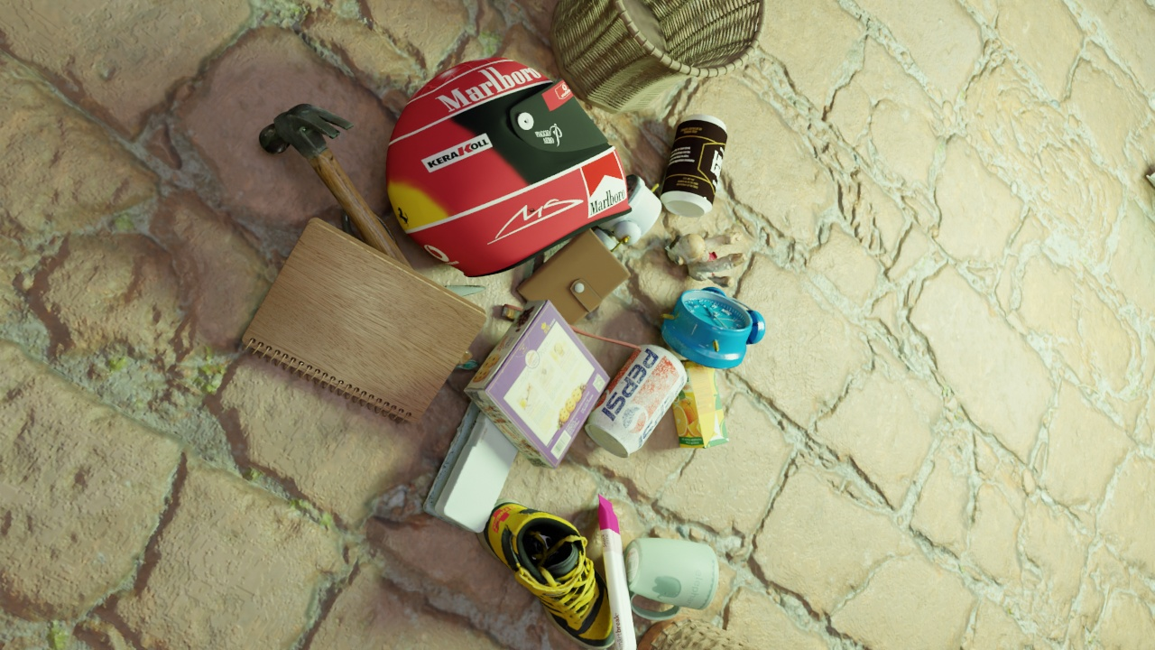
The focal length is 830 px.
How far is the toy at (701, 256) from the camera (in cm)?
114.2
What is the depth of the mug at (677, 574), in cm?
105.6
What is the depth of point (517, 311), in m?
1.03
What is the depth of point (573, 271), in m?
1.04
